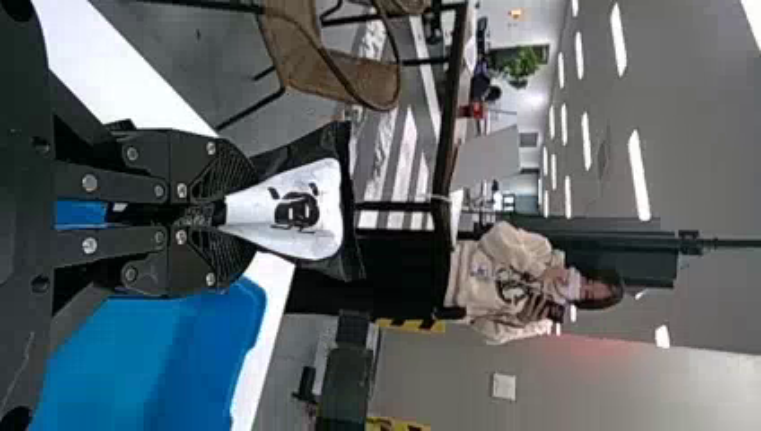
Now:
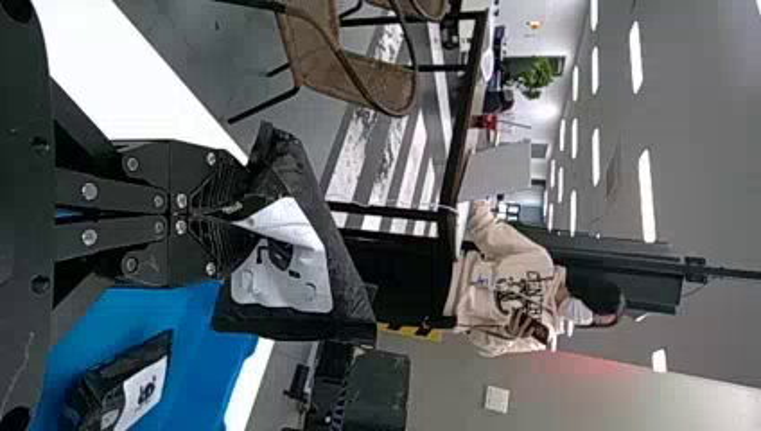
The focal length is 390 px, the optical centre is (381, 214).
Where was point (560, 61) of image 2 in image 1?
[545, 49]
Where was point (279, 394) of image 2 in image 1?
[286, 397]
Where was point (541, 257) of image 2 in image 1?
[540, 245]
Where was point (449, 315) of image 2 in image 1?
[451, 306]
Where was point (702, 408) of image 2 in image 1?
[706, 379]
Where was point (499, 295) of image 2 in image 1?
[500, 284]
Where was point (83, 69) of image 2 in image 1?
[65, 70]
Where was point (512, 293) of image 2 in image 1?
[513, 281]
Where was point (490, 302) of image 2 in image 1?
[492, 292]
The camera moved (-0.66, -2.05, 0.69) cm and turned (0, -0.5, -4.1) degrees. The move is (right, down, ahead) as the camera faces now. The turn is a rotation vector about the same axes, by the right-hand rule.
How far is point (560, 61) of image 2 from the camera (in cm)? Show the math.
Same point in image 1: (545, 49)
Lens distortion: small
Corrected for the turn = (545, 49) rotated by (0, 0.5, 4.1) degrees = (560, 61)
Parallax in x = 560 - 560 = 0 px, too small to triangulate
Depth by eye: about 856.1 cm
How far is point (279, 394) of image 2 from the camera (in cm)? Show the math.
Same point in image 1: (286, 397)
Lens distortion: small
Corrected for the turn = (286, 397) rotated by (0, 0.5, 4.1) degrees = (277, 389)
Parallax in y = 389 - 394 = -5 px, too small to triangulate
Depth by eye: about 223.0 cm
